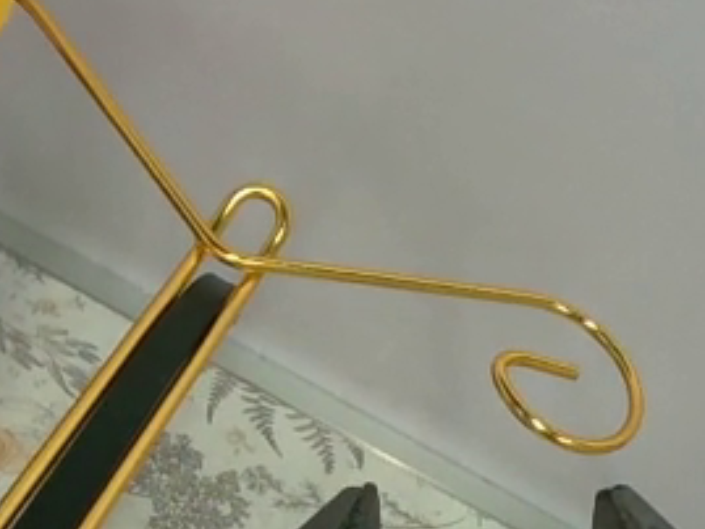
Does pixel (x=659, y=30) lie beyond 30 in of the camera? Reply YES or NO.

NO

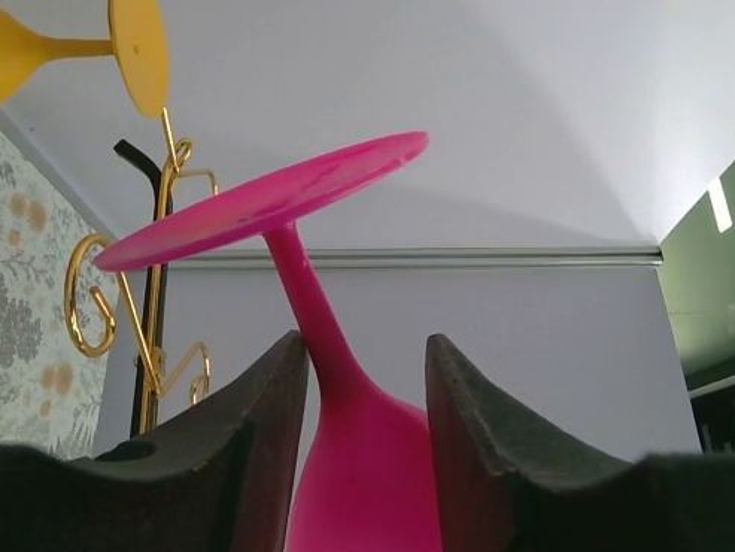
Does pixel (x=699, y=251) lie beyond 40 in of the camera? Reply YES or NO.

YES

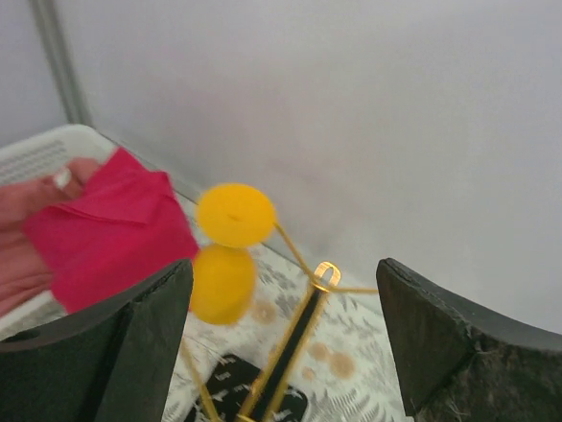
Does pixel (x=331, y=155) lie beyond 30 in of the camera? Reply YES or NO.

NO

